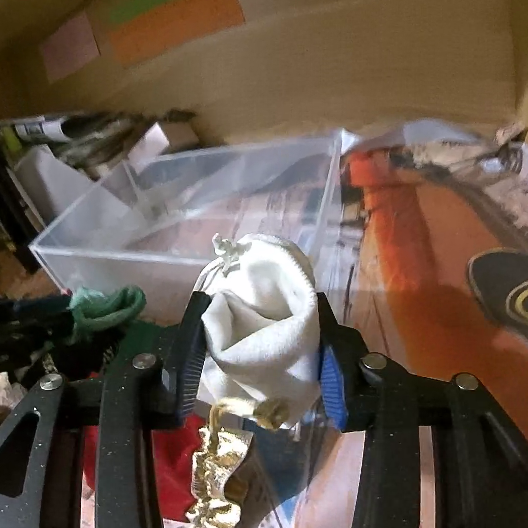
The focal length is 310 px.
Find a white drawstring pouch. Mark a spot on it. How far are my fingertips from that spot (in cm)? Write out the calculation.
Where the fingertips would meet: pixel (259, 311), depth: about 12.9 cm
White drawstring pouch: pixel (265, 296), depth: about 10.9 cm
Ahead = object depth - fingertip depth = 10.9 - 12.9 = -2.0 cm
Right of the fingertips: about 0.2 cm
Down from the fingertips: about -1.2 cm
Total distance = sqrt(ahead^2 + right^2 + down^2) = sqrt((-2.0)^2 + 0.2^2 + (-1.2)^2) = 2.3 cm
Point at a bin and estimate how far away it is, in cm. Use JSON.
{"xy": [183, 265], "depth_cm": 17.1}
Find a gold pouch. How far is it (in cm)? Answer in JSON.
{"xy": [219, 473], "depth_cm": 10.3}
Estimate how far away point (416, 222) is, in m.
0.246
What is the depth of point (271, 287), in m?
0.110
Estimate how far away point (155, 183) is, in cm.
36.9
